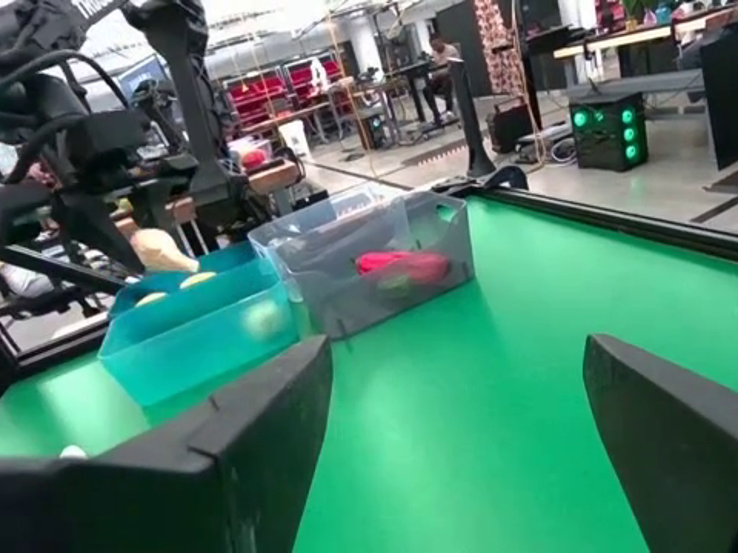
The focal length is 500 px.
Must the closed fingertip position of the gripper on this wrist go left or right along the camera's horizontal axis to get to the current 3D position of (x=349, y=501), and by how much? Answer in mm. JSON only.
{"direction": "left", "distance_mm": 31}

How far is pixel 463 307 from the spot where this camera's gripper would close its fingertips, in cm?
41.9

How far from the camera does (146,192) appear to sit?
1.701ft

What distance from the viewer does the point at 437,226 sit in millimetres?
610

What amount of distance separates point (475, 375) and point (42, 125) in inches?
17.06

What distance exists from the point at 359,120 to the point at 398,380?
13.817 ft

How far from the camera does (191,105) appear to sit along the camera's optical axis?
0.648m

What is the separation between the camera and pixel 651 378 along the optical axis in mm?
77

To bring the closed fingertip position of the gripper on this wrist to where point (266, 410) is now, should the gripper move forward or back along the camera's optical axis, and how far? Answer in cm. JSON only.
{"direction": "back", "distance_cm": 3.4}

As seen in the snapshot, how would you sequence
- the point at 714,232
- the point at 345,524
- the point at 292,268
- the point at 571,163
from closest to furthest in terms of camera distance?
the point at 345,524
the point at 714,232
the point at 292,268
the point at 571,163

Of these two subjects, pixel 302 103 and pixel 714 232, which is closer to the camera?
pixel 714 232

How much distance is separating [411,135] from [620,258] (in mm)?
4219

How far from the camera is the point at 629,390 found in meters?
0.083

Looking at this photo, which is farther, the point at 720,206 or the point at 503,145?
the point at 503,145

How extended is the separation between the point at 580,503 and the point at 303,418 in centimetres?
24.8

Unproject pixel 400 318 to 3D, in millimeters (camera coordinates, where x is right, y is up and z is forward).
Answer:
(35, -45, 540)

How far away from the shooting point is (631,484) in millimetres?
84

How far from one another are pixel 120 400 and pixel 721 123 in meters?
2.932

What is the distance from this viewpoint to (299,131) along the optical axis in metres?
4.225

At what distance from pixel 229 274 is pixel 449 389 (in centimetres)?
34.4

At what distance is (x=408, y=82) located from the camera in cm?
442.8

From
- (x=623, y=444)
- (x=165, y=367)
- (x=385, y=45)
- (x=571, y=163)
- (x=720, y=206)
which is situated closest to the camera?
(x=623, y=444)

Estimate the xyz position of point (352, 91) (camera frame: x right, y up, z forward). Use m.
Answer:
(-0.133, 1.610, 4.339)

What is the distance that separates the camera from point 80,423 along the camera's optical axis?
1.856 ft

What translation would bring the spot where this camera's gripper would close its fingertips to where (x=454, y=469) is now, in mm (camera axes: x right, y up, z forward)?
(37, -110, 219)

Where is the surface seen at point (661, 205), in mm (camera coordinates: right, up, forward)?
(1423, 348, 2307)

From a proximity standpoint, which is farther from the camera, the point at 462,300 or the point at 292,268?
the point at 292,268
